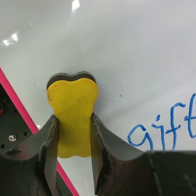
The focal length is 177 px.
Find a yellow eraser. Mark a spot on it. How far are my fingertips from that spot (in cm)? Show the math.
Where the fingertips would meet: pixel (75, 118), depth ≈ 15.0 cm
Yellow eraser: pixel (72, 102), depth ≈ 13.2 cm
Ahead = object depth - fingertip depth = 13.2 - 15.0 = -1.8 cm
Right of the fingertips ≈ -0.2 cm
Down from the fingertips ≈ -1.4 cm
Distance = √(ahead² + right² + down²) = √((-1.8)² + (-0.2)² + (-1.4)²) = 2.3 cm
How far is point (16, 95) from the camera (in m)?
0.142
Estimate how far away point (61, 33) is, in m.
0.127
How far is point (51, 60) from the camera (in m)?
0.134
